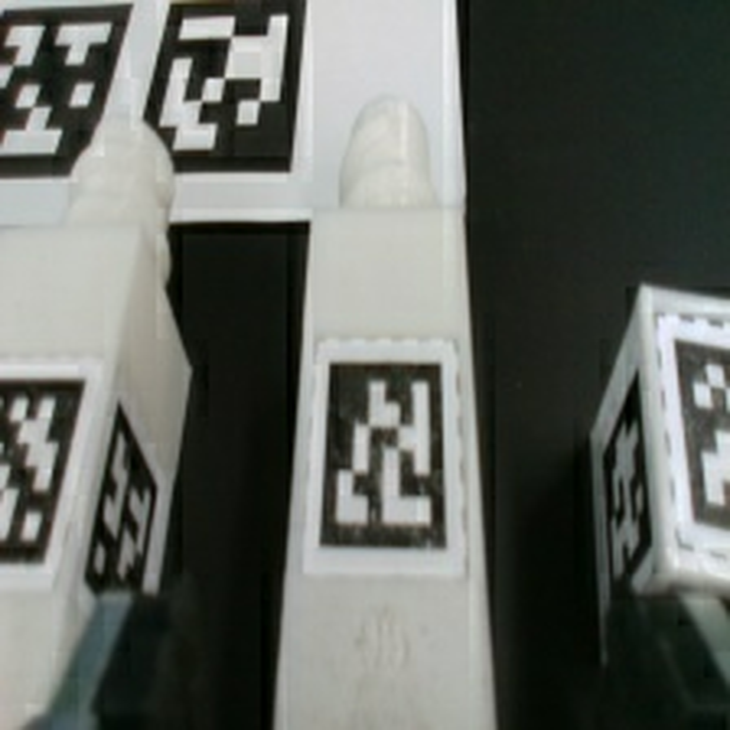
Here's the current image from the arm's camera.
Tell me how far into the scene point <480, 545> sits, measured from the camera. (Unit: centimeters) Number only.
7.7

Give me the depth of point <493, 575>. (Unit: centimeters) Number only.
10.7

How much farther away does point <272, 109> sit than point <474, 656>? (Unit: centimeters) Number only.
8.9

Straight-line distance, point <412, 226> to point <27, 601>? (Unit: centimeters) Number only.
7.1

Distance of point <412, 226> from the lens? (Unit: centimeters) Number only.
9.6

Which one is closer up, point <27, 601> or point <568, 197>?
point <27, 601>

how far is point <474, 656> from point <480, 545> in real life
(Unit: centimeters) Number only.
1.0

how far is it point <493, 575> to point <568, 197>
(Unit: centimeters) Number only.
6.7

